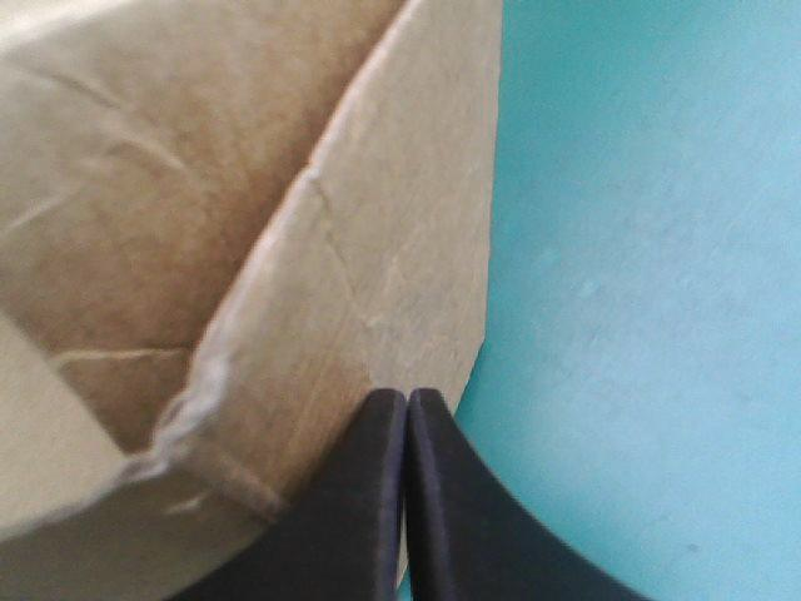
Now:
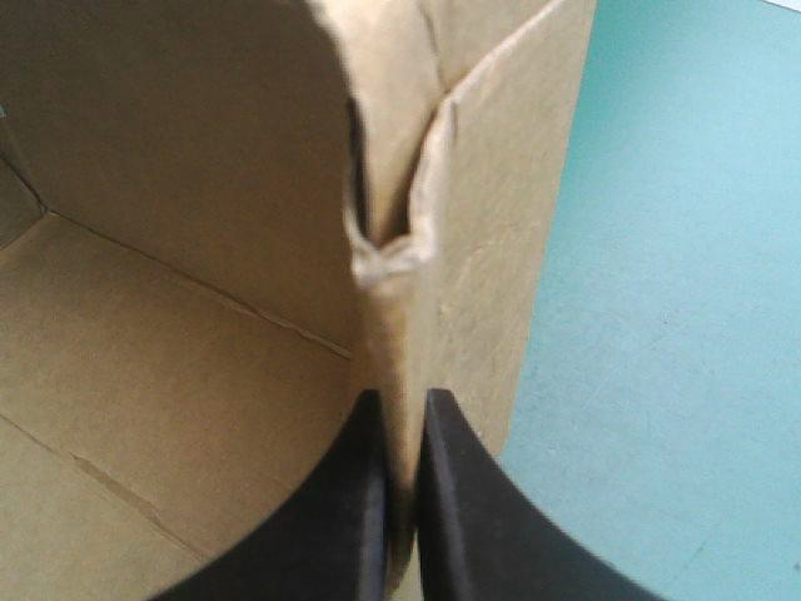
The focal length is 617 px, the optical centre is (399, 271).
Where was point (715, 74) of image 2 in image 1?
out of view
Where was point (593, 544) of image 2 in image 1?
[717, 380]
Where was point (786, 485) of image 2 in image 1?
out of view
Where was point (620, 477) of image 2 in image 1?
[755, 313]
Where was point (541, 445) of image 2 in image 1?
[664, 280]
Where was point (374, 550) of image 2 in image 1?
on the gripper
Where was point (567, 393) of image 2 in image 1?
[699, 224]
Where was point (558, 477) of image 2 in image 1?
[682, 313]
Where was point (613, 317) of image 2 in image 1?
[765, 134]
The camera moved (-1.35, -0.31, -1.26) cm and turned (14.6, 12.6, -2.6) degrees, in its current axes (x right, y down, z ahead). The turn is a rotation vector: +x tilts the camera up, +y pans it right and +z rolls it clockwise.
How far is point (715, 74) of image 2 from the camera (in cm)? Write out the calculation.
In image 1: out of view, so can't triangulate
Depth by eye ≈ 42.2 cm
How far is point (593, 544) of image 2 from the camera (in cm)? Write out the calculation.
In image 1: (717, 380)
Lens distortion: small
Corrected for the turn = (717, 380) rotated by (-14.6, -12.6, 2.6) degrees = (569, 549)
Shift in x = 569 - 593 = -24 px
Pixels from centre = 569 - 399 = 170 px
Depth = (focal length * move right - pixels from centre * move ahead) / shift = (617 * (-1.35) - 170 * (-1.26)) / (-24) = (-832.95 - (-214.2)) / (-24) = -618.75 / (-24) = 25.8 cm
